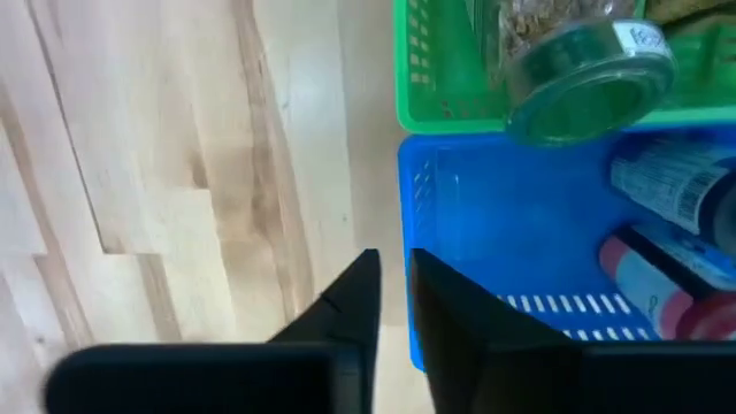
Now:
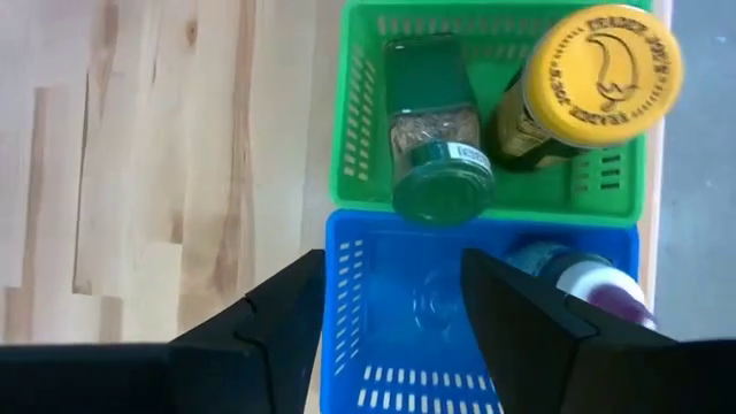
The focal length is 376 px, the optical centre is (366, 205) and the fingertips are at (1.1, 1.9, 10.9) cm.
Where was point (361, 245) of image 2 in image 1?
[427, 169]
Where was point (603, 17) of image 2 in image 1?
out of view
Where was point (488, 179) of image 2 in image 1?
[668, 76]
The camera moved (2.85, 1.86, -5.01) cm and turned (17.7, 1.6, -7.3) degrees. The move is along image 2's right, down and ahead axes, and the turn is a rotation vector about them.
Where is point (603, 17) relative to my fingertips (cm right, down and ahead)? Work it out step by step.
In image 1: out of view, so can't triangulate
Depth ≈ 12.9 cm
Right of the camera ≈ 8.3 cm
Down from the camera ≈ -6.5 cm
Offset = (right, down, depth) − fingertips = (8.3, -6.5, 12.9) − (1.1, 1.9, 10.9) = (7.2, -8.4, 2.0) cm
Between the fingers? no
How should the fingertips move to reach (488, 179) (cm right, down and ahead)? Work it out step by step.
In image 1: (668, 76)
Lens distortion: small
Corrected for the turn = (668, 76) rotated by (-17.7, -1.6, 7.3) degrees = (646, 234)
Parallax in x = 646 − 488 = 158 px
Pixels from centre = 646 − 366 = 280 px
Depth = (focal length × move right − pixels from centre × move ahead) ÷ parallax = (376 × 2.85 − 280 × (-5.01)) ÷ 158 = (1071.6 − (-1402.8)) ÷ 158 = 2474.4 ÷ 158 = 15.7 cm
Right of the camera = (x − centre x) × depth ÷ focal length = (488 − 366) × 15.7 ÷ 376 = 5.1 cm
Down from the camera = (y − centre y) × depth ÷ focal length = (179 − 205) × 15.7 ÷ 376 = -1.1 cm
Offset = (right, down, depth) − fingertips = (5.1, -1.1, 15.7) − (1.1, 1.9, 10.9) = (4.0, -3.0, 4.8) cm
Between the fingers? no
